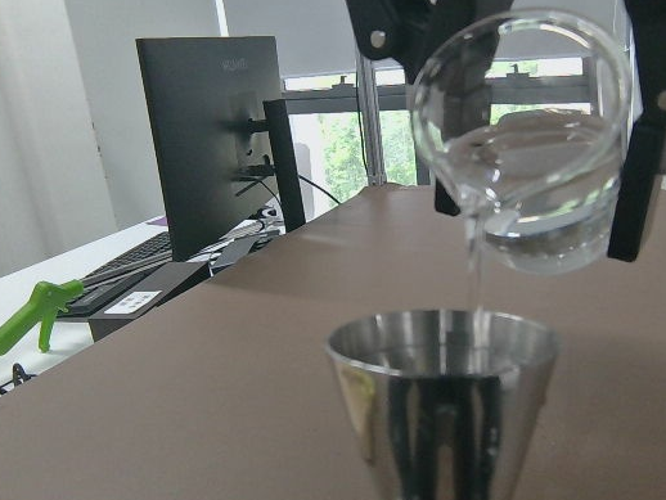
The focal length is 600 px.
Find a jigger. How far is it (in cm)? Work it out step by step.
Pixel: (445, 386)
Opposite edges: (351, 424), (534, 424)
Size in pixels = 534 − 351 = 183 px
Real size ≈ 3.6 cm
Distance from the camera = focal length × real size ÷ size in pixels = 600 × 3.6 ÷ 183 = 11.8 cm
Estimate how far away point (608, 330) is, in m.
0.63
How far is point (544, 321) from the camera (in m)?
0.66
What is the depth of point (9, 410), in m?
0.59
